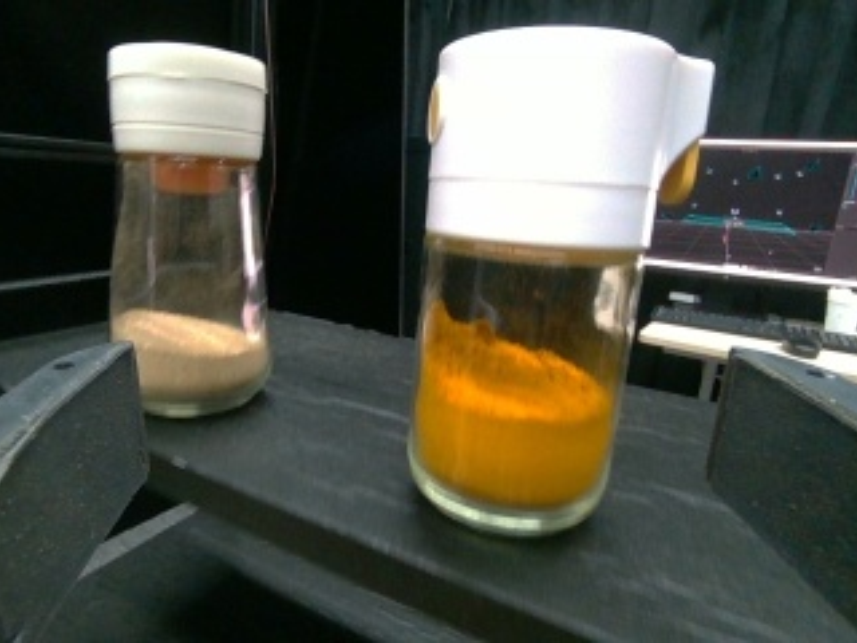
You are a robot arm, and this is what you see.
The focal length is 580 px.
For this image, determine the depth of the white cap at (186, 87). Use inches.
Approximately 7.6in.

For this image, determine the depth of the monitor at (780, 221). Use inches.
Approximately 65.1in.

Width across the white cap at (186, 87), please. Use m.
It's about 0.035m across.

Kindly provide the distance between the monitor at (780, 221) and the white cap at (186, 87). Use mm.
They're about 1923mm apart.

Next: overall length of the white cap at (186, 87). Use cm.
Approximately 5.2cm.

